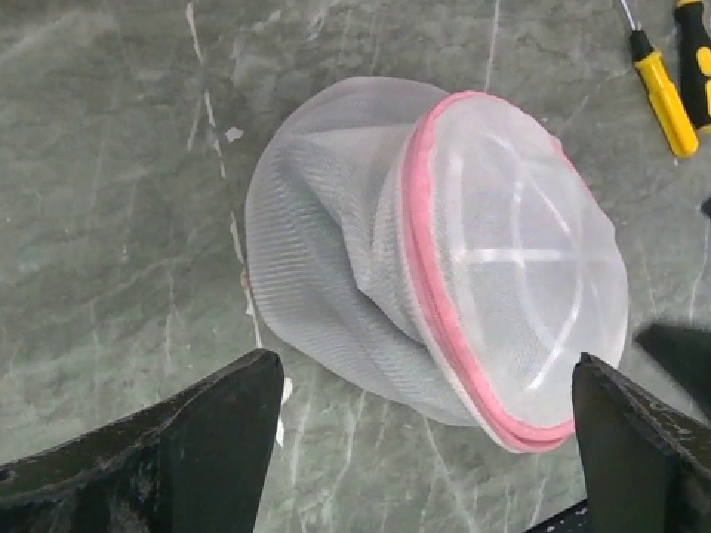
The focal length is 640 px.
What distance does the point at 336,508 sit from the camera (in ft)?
1.077

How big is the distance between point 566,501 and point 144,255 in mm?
292

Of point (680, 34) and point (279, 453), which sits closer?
point (279, 453)

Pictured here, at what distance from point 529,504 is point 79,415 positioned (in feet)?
0.841

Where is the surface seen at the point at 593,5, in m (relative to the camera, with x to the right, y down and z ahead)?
(0.166, -0.183, 0.432)

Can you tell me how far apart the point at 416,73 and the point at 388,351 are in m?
0.190

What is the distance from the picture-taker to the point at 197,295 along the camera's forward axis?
1.009 feet

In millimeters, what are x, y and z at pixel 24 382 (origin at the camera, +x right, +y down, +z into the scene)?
(-132, 47, 277)

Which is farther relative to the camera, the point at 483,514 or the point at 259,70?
the point at 483,514

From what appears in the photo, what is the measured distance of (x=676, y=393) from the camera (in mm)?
448

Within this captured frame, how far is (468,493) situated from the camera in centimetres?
36.2

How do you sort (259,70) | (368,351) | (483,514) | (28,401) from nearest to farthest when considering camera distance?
(368,351), (28,401), (259,70), (483,514)

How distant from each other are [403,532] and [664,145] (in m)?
0.333

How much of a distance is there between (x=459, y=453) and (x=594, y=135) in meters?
0.234

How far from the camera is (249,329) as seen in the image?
12.46 inches

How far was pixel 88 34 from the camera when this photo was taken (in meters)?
0.296

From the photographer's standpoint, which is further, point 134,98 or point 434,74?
point 434,74

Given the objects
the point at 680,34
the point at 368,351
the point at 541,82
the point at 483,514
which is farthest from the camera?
the point at 680,34

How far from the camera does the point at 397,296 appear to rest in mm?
223

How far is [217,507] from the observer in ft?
0.367

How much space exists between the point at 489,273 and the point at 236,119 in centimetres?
15.9

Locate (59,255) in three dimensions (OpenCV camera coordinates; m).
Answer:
(-0.121, -0.004, 0.286)

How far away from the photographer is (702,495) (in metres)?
0.067
